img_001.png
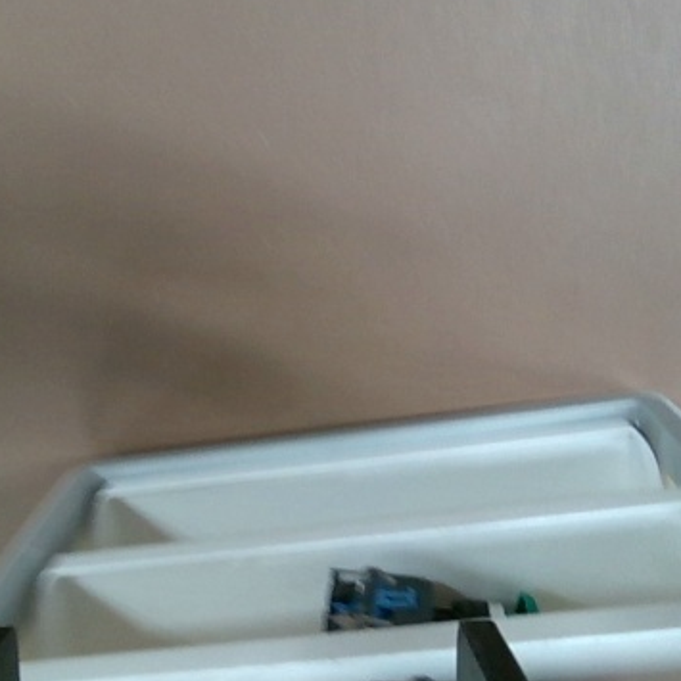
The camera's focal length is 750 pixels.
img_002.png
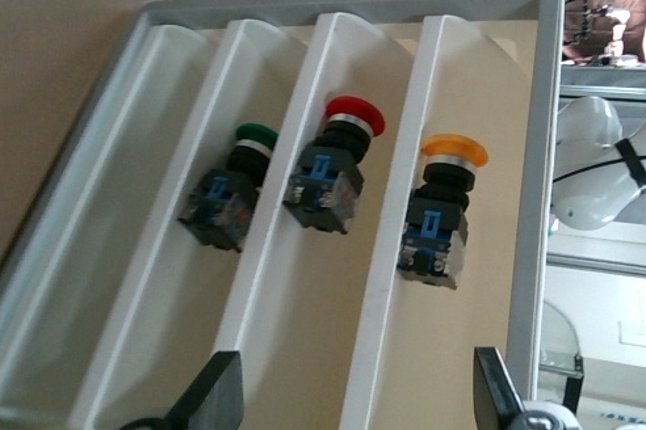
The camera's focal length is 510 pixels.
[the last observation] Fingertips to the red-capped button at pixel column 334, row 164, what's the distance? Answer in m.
0.135 metres

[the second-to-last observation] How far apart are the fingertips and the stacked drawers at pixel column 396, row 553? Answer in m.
0.127 metres

